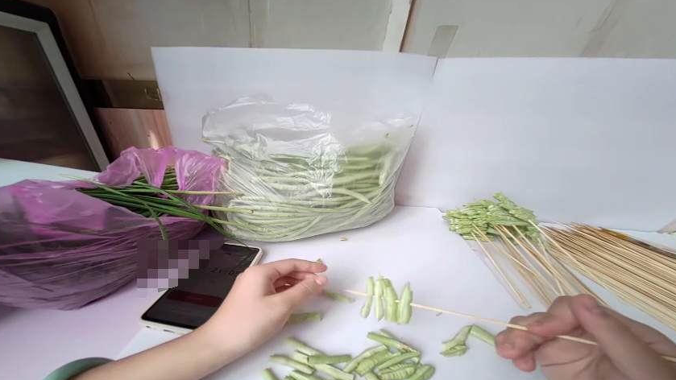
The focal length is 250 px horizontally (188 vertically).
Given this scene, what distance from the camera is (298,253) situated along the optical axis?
369 mm

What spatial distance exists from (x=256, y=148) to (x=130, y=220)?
221 millimetres

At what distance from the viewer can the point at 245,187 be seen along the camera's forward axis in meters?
0.346

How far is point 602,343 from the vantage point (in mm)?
167

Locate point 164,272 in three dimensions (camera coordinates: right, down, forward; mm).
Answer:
(-223, 142, 282)

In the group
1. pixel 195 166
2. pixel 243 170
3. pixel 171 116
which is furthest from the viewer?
pixel 171 116

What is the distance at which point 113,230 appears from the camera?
0.198m

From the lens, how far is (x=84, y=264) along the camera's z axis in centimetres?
19.8

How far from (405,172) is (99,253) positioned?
51.7 cm

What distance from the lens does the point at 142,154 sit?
0.352 meters

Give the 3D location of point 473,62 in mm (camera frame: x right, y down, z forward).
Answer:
(212, -272, 471)

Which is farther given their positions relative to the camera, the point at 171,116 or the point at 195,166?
the point at 171,116

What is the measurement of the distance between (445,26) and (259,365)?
63.8 cm

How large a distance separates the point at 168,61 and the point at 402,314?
611mm

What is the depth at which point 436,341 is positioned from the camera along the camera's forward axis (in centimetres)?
25.1

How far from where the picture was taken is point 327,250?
38.8cm

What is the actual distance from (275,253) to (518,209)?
385 millimetres

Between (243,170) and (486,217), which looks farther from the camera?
(486,217)

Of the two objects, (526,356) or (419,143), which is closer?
(526,356)

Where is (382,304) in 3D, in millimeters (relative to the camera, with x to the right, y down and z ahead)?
(37, 131, 214)

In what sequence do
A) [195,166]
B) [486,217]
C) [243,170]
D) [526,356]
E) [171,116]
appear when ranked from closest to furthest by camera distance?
[526,356] → [195,166] → [243,170] → [486,217] → [171,116]

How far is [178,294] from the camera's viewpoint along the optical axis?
0.805ft

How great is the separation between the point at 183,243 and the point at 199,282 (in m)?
0.091
